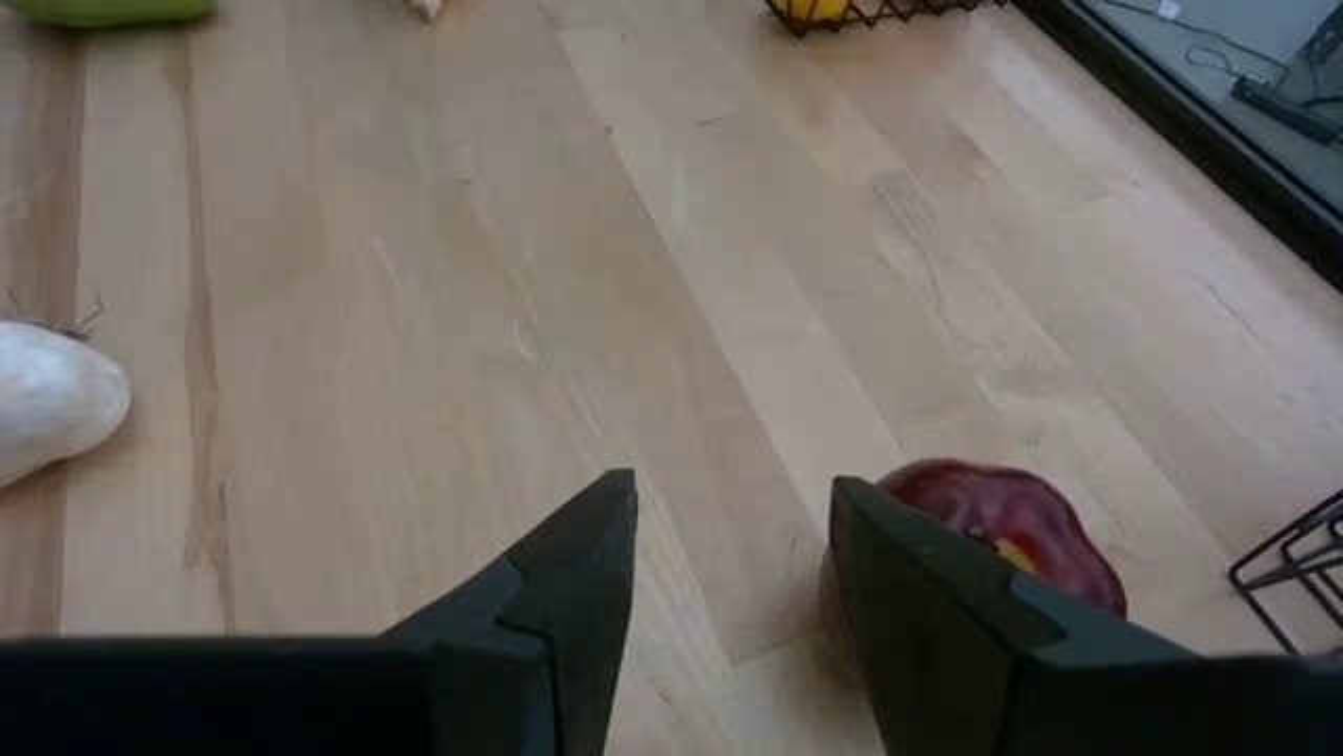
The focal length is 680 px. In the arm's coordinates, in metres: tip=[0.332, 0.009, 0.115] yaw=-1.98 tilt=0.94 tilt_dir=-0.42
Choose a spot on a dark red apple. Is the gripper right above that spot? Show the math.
Dark red apple: pixel (999, 532)
Going straight down, the gripper lands at: (703, 660)
Error right in the picture ≈ 0.068 m
Error up in the picture ≈ 0.016 m
Picture right, in the arm's axes = (cos(yaw), sin(yaw)) = (cos(-1.98), sin(-1.98)) = (-0.398, -0.917)
Picture up, in the arm's axes = (-sin(yaw), cos(yaw)) = (0.917, -0.398)
Move = error right × picture right + error up × picture up = 0.068 × (-0.398, -0.917) + 0.016 × (0.917, -0.398) = (-0.012, -0.069) m
New position = tip + move = (0.332, 0.009) + (-0.012, -0.069) = (0.320, -0.060) m
Distance to move = √((-0.012)² + (-0.069)²) = 0.070 m
Lined up (within 0.02 m)? 0.070 ≥ 0.02, so no
